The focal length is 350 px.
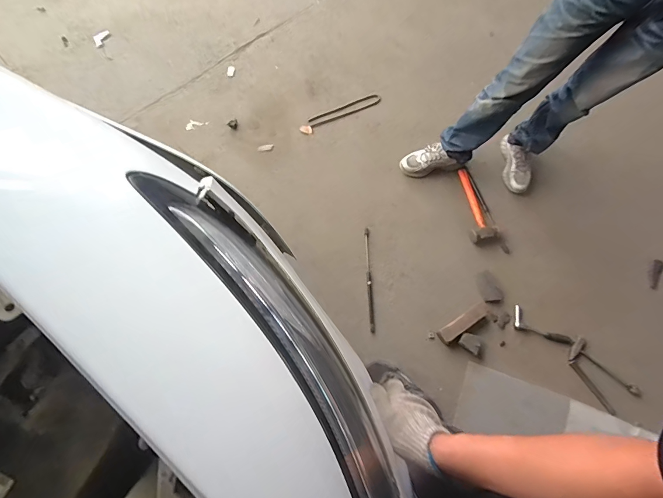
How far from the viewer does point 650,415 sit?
1176mm

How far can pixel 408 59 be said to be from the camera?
1696 mm

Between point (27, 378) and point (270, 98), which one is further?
point (270, 98)

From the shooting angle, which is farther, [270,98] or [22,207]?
[270,98]

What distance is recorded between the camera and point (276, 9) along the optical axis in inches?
69.96

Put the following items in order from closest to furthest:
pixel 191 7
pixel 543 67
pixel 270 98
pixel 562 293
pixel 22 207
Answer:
pixel 22 207, pixel 543 67, pixel 562 293, pixel 270 98, pixel 191 7

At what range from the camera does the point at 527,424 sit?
121.9 centimetres

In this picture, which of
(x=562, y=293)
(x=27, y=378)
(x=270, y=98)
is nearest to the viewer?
(x=27, y=378)

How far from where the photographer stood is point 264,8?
1.778m

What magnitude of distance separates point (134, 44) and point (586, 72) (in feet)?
6.082

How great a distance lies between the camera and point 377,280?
1.338 m

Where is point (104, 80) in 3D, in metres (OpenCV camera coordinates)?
(-1.015, -0.751, 1.586)

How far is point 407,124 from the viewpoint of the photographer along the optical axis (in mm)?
1523

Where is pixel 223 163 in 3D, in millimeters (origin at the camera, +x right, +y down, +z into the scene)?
(-445, -351, 1455)

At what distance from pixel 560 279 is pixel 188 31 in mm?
2010

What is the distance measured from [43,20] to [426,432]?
2.345 m

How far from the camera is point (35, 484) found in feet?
1.271

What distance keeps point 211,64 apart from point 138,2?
57.2 cm

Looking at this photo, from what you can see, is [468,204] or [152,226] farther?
[468,204]

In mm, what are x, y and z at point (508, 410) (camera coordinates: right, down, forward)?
(610, 555, 1223)

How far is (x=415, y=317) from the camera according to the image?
1.299 meters

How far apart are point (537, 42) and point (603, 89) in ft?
0.851

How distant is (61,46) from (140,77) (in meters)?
0.410
